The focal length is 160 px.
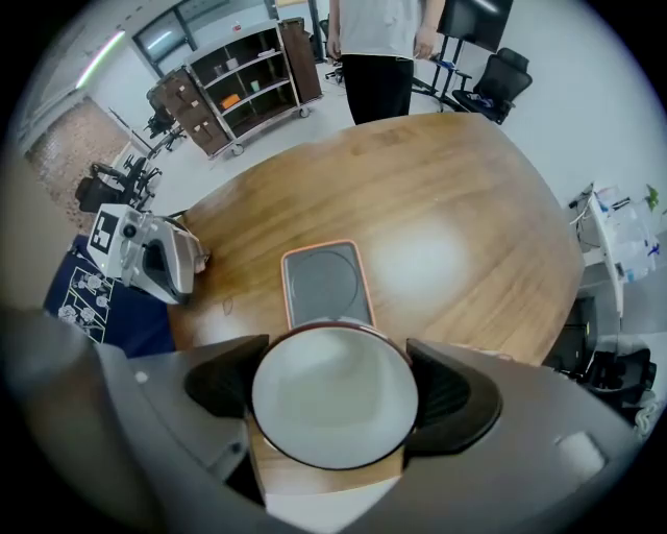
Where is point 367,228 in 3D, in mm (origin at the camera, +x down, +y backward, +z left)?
(-48, -216, -43)

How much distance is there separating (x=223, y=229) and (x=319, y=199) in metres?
0.17

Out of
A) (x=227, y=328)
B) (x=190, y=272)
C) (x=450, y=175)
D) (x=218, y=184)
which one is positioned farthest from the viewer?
(x=218, y=184)

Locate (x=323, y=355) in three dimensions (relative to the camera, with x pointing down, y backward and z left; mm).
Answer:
(50, -77, 7)

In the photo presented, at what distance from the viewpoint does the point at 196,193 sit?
1336mm

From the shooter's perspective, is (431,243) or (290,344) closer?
(290,344)

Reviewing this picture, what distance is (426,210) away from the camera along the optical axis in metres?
0.22

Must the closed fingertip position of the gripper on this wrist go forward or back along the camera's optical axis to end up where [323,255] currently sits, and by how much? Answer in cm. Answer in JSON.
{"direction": "forward", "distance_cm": 8.5}

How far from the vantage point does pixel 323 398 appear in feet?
0.24

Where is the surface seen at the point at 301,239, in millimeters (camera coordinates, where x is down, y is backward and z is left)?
(-33, -219, 50)

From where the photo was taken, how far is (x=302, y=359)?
77mm

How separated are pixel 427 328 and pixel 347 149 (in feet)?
1.05

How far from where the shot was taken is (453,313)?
0.588 feet

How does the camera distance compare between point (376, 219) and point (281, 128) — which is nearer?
point (376, 219)

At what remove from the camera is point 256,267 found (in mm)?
214

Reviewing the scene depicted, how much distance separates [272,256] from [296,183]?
131mm

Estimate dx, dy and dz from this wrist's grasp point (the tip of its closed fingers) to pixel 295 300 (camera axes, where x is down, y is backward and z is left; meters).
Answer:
(-0.008, -0.074, 0.042)

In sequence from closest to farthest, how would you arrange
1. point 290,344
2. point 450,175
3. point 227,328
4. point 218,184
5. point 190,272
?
1. point 290,344
2. point 190,272
3. point 227,328
4. point 450,175
5. point 218,184

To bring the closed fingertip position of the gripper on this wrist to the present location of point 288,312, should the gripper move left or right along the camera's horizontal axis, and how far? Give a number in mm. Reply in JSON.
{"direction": "left", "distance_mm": 51}

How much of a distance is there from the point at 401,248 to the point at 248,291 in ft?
0.74

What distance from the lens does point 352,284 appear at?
181mm

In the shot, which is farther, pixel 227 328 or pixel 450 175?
pixel 450 175

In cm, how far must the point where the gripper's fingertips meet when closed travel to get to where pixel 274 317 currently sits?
11.9

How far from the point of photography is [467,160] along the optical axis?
237 millimetres

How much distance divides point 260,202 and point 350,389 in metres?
0.28

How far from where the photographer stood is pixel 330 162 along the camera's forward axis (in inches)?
9.89

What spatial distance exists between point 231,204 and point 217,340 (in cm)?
23.2
